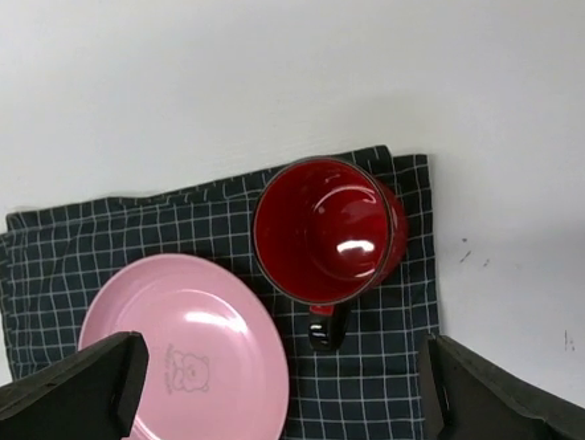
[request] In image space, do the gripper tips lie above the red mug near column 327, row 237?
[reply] No.
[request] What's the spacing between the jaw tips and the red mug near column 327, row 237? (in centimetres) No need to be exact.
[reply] 24 centimetres.
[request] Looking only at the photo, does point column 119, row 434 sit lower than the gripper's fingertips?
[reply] Yes.
